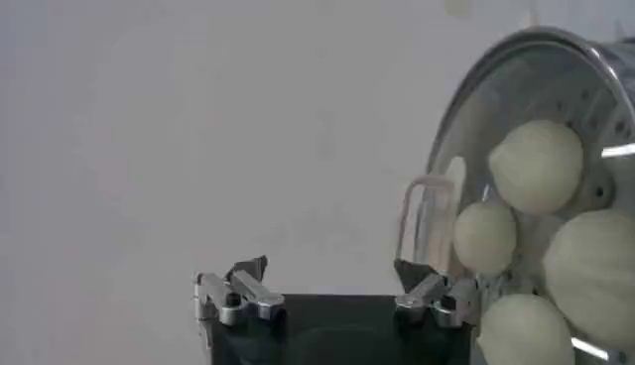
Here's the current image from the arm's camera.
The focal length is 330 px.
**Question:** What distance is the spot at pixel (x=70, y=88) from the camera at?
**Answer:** The spot at pixel (x=70, y=88) sits about 0.591 m away.

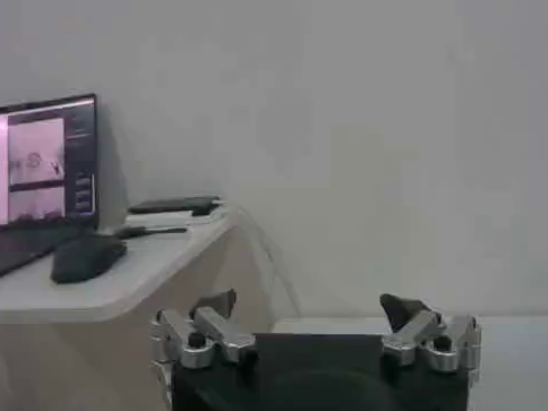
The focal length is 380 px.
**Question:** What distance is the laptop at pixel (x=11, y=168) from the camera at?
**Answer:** The laptop at pixel (x=11, y=168) sits about 0.768 m away.

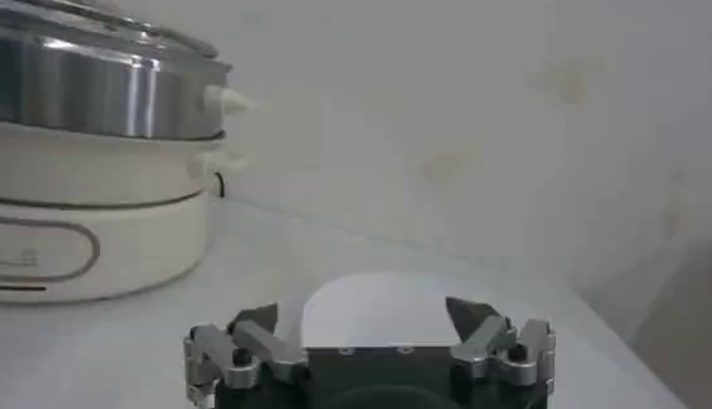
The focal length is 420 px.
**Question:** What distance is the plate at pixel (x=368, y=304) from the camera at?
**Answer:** The plate at pixel (x=368, y=304) sits about 0.454 m away.

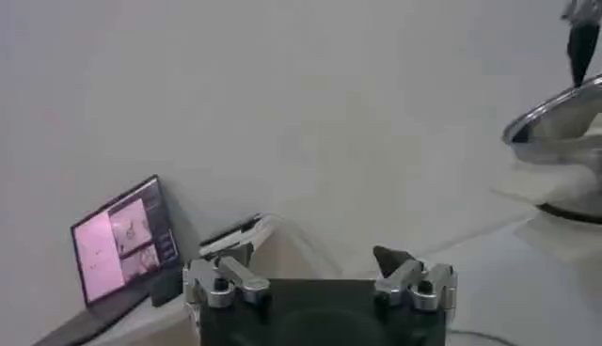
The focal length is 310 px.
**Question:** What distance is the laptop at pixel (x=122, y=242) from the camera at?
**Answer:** The laptop at pixel (x=122, y=242) sits about 0.849 m away.

